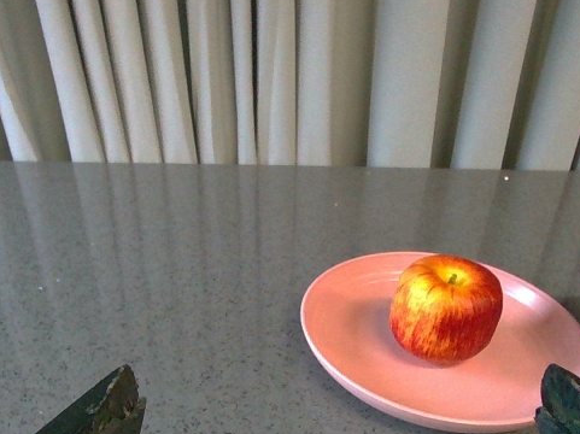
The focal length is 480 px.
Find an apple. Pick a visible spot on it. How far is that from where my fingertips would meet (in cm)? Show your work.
Where the fingertips would meet: pixel (330, 372), depth ≈ 10.2 cm
Apple: pixel (447, 300), depth ≈ 29.3 cm
Ahead = object depth − fingertip depth = 29.3 − 10.2 = 19.1 cm
Right of the fingertips ≈ 8.9 cm
Down from the fingertips ≈ -0.3 cm
Total distance = √(ahead² + right² + down²) = √(19.1² + 8.9² + (-0.3)²) = 21.1 cm
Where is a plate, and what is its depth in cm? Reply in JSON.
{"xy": [487, 393], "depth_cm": 30.8}
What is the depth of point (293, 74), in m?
0.653
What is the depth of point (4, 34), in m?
0.641
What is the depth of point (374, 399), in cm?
27.4
